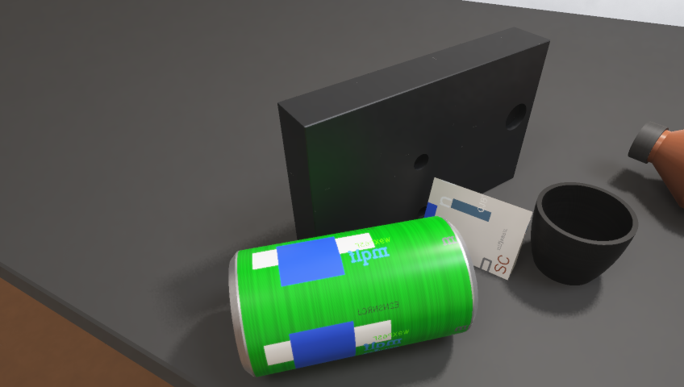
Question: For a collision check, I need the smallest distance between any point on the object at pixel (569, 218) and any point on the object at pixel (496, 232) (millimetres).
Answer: approximately 4 millimetres

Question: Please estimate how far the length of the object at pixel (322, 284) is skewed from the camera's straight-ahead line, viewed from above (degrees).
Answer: approximately 80 deg

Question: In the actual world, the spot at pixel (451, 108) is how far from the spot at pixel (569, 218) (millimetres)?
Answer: approximately 115 millimetres

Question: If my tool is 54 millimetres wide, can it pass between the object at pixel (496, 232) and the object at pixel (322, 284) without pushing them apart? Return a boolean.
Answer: false

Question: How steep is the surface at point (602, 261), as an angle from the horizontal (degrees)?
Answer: approximately 84 deg

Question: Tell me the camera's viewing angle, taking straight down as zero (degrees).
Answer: approximately 50 deg

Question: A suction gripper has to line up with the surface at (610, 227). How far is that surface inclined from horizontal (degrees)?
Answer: approximately 82 deg

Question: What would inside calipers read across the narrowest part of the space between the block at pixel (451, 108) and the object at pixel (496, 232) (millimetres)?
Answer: approximately 5 millimetres

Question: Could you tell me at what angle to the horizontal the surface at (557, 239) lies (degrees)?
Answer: approximately 88 deg

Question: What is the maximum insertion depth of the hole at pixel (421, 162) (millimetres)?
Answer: approximately 6 millimetres

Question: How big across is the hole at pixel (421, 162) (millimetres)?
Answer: approximately 12 millimetres

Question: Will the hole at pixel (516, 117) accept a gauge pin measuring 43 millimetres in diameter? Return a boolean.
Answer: false

